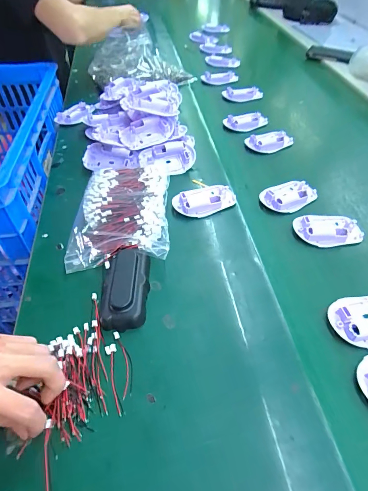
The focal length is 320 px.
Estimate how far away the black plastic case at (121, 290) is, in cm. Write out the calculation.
Opposite edges: (130, 248), (119, 333)
True size ~ 10.1 cm
Apparent size = sqrt((130 - 119)**2 + (333 - 248)**2) = 86 px
Depth = focal length * true size / apparent size = 320 * 10.1 / 86 = 37.6 cm
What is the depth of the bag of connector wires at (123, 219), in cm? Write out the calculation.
Opposite edges: (100, 169), (100, 265)
True size ~ 13.9 cm
Apparent size = 265 - 169 = 96 px
Depth = focal length * true size / apparent size = 320 * 13.9 / 96 = 46.3 cm
